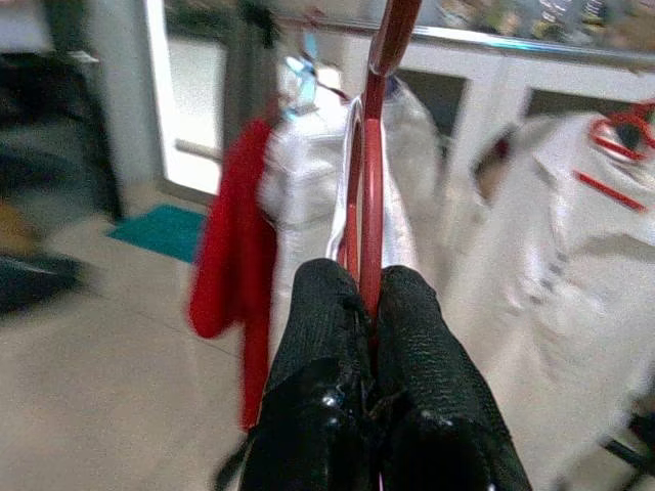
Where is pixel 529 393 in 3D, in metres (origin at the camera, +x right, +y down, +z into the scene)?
(0.297, 0.220, 0.605)

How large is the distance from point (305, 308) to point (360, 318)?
10 millimetres

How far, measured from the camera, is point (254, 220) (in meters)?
0.508

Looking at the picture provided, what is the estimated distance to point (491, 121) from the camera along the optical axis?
88.4cm

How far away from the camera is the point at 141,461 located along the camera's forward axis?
0.867 m

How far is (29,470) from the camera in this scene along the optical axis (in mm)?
844

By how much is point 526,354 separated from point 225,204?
466 mm

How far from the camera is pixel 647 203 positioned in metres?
0.438

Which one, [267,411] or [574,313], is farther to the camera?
[574,313]

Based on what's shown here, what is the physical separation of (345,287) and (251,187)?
0.429 metres

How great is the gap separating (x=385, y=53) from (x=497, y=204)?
1.914ft

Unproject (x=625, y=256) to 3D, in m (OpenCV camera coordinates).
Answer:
(0.330, 0.016, 0.457)

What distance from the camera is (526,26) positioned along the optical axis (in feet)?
3.426

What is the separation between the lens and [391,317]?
76 millimetres

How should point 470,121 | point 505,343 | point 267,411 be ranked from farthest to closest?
point 470,121 → point 505,343 → point 267,411

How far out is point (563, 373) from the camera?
54.6cm

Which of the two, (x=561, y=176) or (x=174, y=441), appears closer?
(x=561, y=176)

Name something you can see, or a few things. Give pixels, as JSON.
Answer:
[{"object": "thin red hanger", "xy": [373, 194]}]
